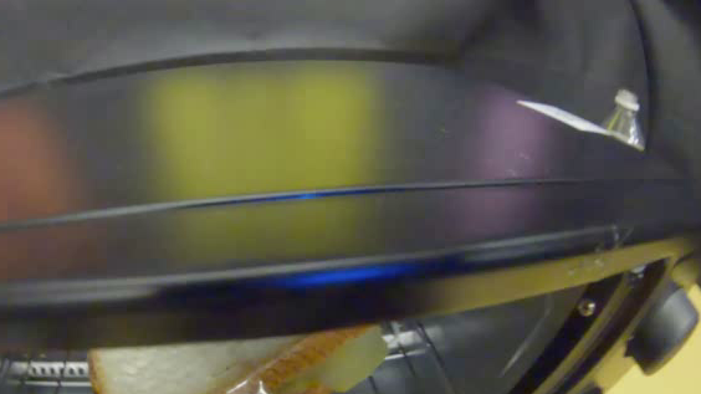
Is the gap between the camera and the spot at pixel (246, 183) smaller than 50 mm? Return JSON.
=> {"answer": false}
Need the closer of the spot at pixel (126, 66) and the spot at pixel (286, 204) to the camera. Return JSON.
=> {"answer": "spot at pixel (286, 204)"}
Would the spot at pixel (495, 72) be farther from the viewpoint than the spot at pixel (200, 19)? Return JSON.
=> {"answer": true}
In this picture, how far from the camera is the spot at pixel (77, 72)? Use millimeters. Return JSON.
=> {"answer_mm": 419}
